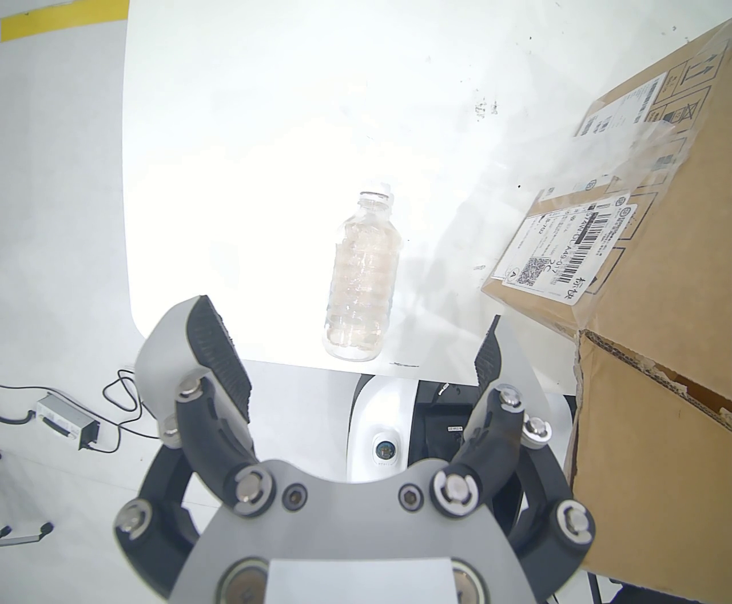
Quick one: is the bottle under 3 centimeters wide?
no

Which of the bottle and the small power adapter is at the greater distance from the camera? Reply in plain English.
The small power adapter lies farther out.

